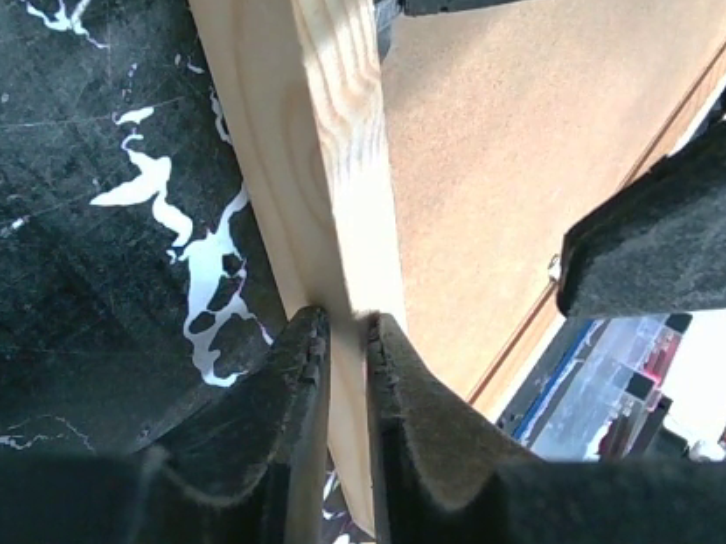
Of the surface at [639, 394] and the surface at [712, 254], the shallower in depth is the surface at [712, 254].
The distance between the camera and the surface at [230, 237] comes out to five inches.
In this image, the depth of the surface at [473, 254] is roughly eight inches.
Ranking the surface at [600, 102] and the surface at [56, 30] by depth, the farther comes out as the surface at [600, 102].
